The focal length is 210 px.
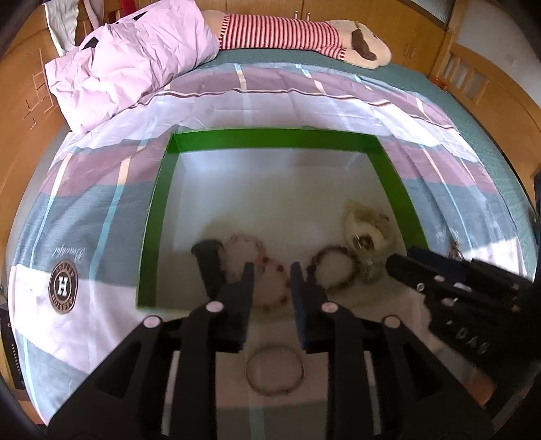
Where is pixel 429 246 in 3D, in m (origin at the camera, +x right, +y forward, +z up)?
(0.242, 0.246, -0.046)

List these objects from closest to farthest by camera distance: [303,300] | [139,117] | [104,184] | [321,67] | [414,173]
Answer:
[303,300], [104,184], [414,173], [139,117], [321,67]

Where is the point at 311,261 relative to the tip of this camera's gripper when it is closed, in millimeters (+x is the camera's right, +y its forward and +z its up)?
(46, 95, -16)

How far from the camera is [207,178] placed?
274mm

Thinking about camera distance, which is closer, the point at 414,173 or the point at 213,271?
the point at 213,271

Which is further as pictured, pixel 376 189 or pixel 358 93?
pixel 358 93

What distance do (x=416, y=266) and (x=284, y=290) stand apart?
0.14m

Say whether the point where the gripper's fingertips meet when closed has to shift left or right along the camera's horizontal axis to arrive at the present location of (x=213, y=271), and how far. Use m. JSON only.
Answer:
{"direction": "left", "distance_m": 0.048}

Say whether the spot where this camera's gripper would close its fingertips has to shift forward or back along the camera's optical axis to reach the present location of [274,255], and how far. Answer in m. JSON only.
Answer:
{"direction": "forward", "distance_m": 0.097}

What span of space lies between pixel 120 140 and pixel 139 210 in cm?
19.5

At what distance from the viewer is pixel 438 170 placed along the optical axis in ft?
1.11

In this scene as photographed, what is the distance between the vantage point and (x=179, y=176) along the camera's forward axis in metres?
0.25

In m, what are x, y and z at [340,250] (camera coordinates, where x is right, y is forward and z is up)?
(0.083, 0.235, -0.041)

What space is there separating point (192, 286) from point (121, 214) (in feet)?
0.49

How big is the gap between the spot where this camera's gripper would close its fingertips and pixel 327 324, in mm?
66

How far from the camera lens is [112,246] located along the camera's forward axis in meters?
0.21

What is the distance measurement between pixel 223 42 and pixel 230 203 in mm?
747

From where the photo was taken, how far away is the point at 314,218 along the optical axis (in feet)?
0.84

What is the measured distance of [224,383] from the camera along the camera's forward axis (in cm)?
15.3

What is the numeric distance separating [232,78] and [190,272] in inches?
19.07

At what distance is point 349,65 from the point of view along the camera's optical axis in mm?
630

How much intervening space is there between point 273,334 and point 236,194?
17.4cm

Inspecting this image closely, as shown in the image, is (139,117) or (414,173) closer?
(414,173)

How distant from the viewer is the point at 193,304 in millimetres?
193

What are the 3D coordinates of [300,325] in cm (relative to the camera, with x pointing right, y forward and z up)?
(1.2, 7.2, -4.2)

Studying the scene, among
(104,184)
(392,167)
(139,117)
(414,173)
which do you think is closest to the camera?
(392,167)

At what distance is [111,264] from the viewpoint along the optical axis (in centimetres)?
20.1
